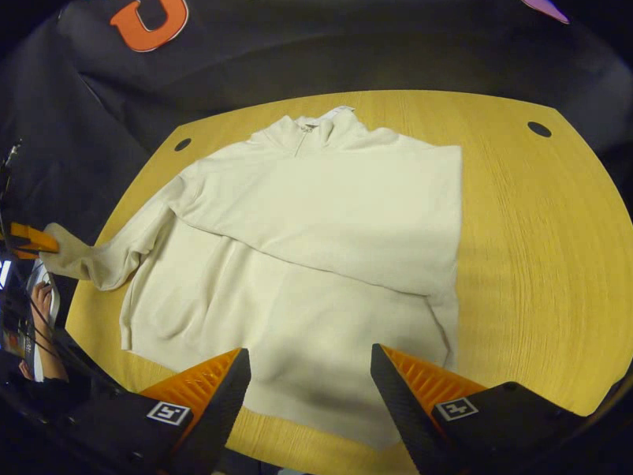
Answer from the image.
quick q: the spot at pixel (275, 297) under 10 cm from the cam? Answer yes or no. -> No
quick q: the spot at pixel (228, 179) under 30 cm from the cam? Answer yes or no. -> No
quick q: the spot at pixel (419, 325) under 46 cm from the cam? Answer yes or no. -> Yes
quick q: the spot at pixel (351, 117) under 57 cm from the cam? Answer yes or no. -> Yes
